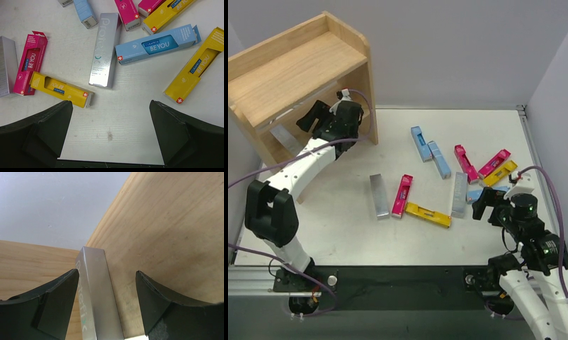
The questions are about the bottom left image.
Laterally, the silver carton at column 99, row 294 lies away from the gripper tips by 1 cm left.
